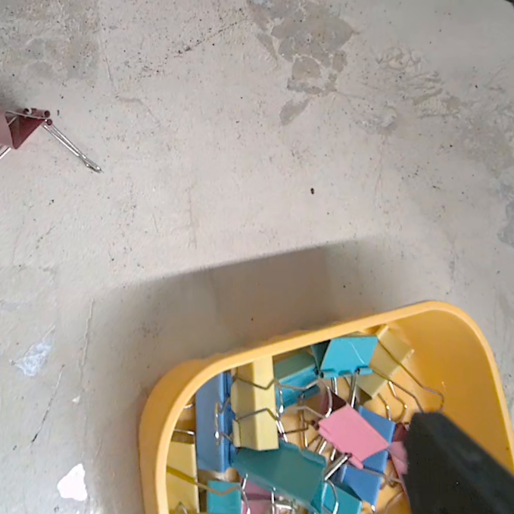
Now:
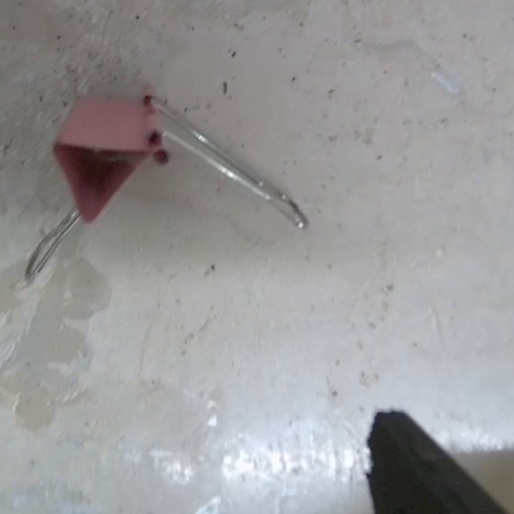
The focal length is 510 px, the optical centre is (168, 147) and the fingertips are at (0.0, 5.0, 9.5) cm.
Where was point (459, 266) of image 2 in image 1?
[162, 195]
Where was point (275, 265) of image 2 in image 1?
[84, 198]
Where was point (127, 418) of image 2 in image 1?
[4, 288]
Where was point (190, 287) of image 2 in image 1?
[40, 211]
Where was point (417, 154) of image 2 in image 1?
[143, 147]
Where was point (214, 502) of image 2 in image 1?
[54, 328]
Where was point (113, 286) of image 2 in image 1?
out of view
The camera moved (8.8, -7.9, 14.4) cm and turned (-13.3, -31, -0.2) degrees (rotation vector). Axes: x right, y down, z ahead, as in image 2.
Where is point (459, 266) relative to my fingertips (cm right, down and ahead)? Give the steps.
Same point in image 1: (162, 195)
Lens distortion: small
With the camera's turn undone = (162, 195) rotated by (13.3, 31, 0.2) degrees = (469, 71)
Shift in y = 71 - 266 = -195 px
Pixels from centre = 71 - 147 = -76 px
Depth = (focal length * move down - pixels from centre * move ahead) / shift = (510 * (-7.9) - (-76) * 14.4) / (-195) = (-4029 - (-1094.4)) / (-195) = -2934.6 / (-195) = 15.0 cm
Right of the camera: about 8.6 cm
Down from the camera: about 3.3 cm
Offset = (right, down, depth) - fingertips = (8.6, 3.3, 15.0) - (0.0, 5.0, 9.5) = (8.6, -1.7, 5.5) cm
Between the fingers? no
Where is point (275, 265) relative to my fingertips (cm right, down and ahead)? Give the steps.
Same point in image 1: (84, 198)
Lens distortion: small
With the camera's turn undone = (84, 198) rotated by (13.3, 31, 0.2) degrees = (372, 76)
Shift in y = 76 - 265 = -189 px
Pixels from centre = 76 - 147 = -71 px
Depth = (focal length * move down - pixels from centre * move ahead) / shift = (510 * (-7.9) - (-71) * 14.4) / (-189) = (-4029 - (-1022.4)) / (-189) = -3006.6 / (-189) = 15.9 cm
Right of the camera: about 3.4 cm
Down from the camera: about 3.4 cm
Offset = (right, down, depth) - fingertips = (3.4, 3.4, 15.9) - (0.0, 5.0, 9.5) = (3.4, -1.6, 6.4) cm
Between the fingers? no
